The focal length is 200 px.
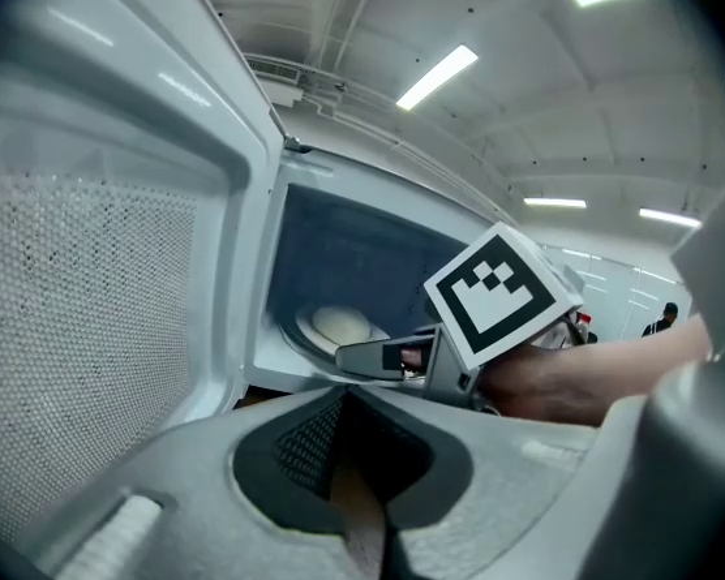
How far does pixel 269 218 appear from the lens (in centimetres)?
14.9

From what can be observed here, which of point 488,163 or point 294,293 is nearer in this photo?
point 294,293

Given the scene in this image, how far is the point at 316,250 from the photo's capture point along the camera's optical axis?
0.41 metres

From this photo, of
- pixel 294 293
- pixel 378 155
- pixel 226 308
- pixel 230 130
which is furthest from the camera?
pixel 378 155

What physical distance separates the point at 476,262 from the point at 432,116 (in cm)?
414.0

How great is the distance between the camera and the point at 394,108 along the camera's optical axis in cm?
253.8

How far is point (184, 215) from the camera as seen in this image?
67mm

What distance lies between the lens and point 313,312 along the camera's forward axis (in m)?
0.29

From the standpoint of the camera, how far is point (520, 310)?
0.295ft

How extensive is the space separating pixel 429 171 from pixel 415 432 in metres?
4.29

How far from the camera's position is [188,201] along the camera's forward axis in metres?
0.07

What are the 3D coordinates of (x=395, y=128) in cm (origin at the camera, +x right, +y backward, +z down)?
(59.4, -277.8, -273.9)

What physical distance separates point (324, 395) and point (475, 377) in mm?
86

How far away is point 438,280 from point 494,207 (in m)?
4.96

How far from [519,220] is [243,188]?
18.526 feet

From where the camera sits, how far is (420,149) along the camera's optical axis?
2989 mm

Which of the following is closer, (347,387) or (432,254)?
(347,387)

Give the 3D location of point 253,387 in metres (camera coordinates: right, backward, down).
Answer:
(-0.126, -0.198, 0.115)

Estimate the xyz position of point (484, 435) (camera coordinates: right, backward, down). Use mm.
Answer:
(44, -55, 52)

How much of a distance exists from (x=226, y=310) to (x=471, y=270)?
0.529 feet

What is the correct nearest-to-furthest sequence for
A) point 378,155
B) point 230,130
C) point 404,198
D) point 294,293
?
point 230,130
point 404,198
point 294,293
point 378,155

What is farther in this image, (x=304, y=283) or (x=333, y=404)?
(x=304, y=283)

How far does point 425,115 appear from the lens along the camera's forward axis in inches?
104.93
